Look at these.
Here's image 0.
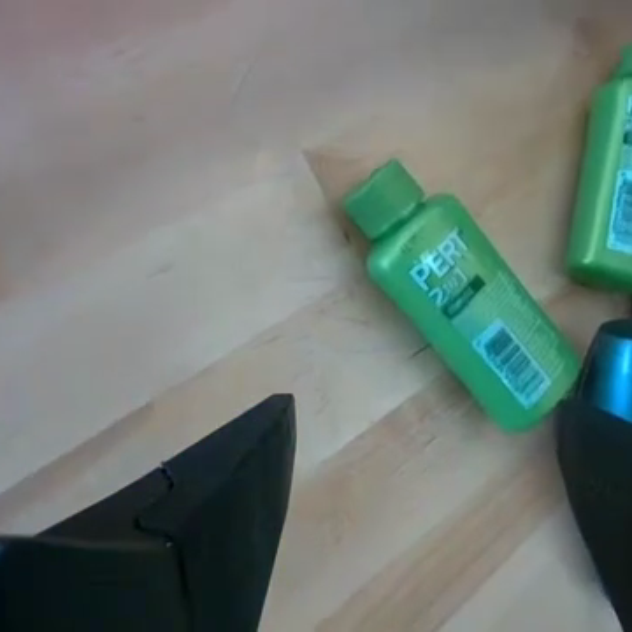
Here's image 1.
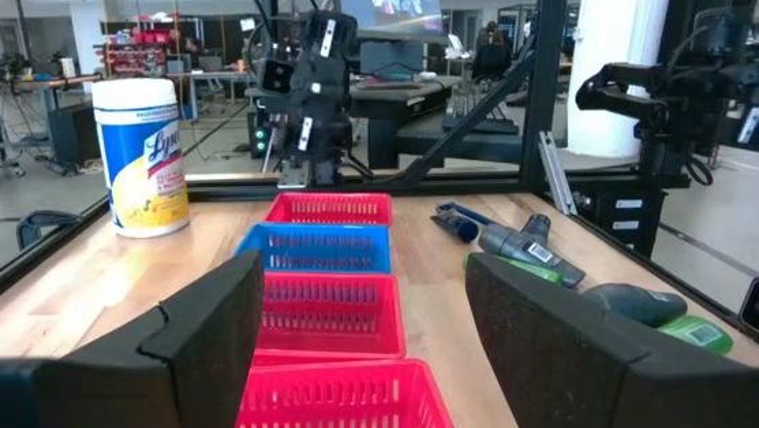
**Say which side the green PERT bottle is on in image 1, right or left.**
right

